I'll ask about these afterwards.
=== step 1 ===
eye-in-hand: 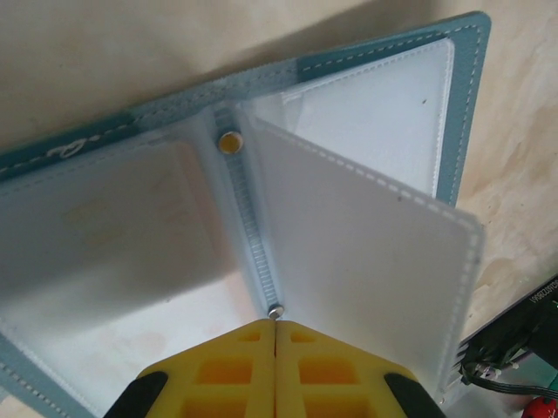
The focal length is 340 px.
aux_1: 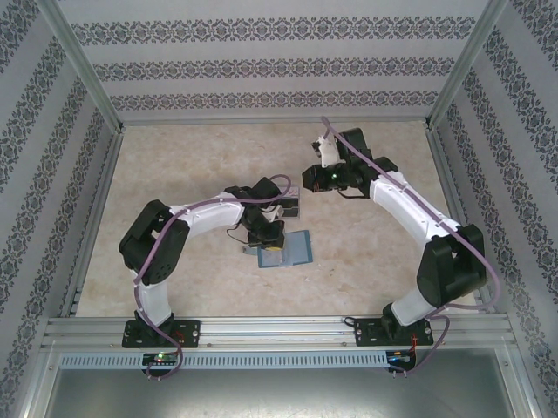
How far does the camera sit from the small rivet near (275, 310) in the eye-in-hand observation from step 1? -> 12.7 centimetres, roughly.
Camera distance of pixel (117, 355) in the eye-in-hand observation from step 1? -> Looks like 10.1 centimetres.
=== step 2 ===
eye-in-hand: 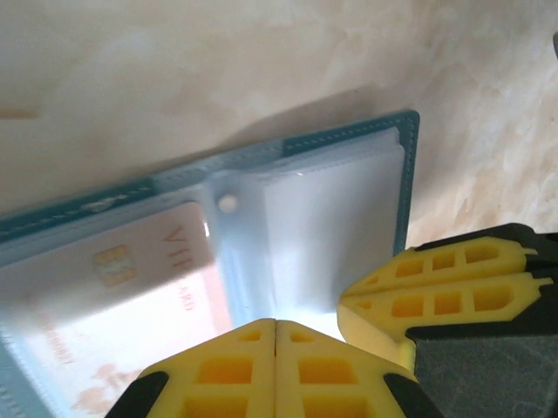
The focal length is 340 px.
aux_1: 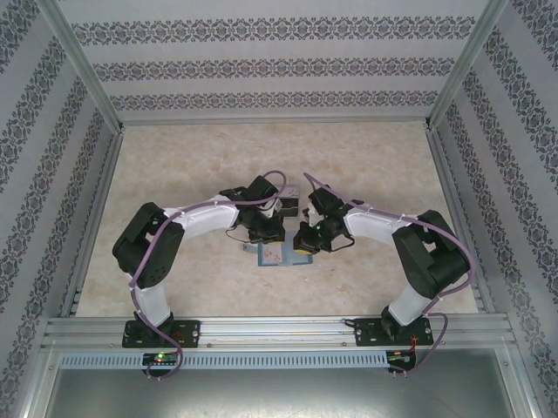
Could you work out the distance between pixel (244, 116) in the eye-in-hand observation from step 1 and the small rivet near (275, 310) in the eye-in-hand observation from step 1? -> It's about 7.4 centimetres.
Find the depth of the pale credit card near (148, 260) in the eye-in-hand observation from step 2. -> Approximately 9.8 centimetres.
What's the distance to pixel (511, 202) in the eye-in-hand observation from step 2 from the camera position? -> Close to 24.0 centimetres.
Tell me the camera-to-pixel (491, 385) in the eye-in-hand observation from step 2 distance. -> Depth: 8.7 centimetres.
